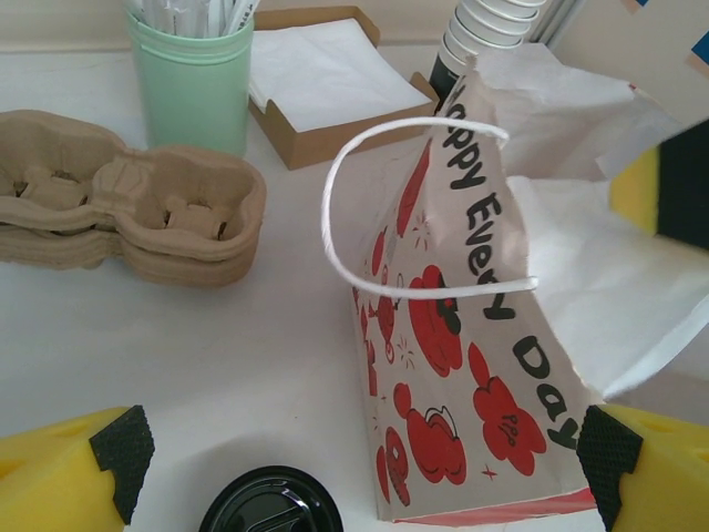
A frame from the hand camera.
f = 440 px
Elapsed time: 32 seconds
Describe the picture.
A printed paper bag with a rope handle stands on a white surface with moulded cup carriers, a green container, a box of white napkins, stacked cups and a black lid, with yellow and black gripper fingers at the edges.
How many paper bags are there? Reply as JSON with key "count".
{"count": 1}
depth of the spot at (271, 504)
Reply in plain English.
The distance from the camera to the spot at (271, 504) is 11.0 inches.
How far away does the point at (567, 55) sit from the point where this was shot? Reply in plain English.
The z-distance from the camera to the point at (567, 55) is 32.8 inches.
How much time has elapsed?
32 seconds have elapsed.
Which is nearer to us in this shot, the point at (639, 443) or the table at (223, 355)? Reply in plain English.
Of the point at (639, 443) and the table at (223, 355), the camera is closer to the point at (639, 443).
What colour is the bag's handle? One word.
White
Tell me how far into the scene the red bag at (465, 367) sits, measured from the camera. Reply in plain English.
The distance from the camera to the red bag at (465, 367) is 7.9 inches.
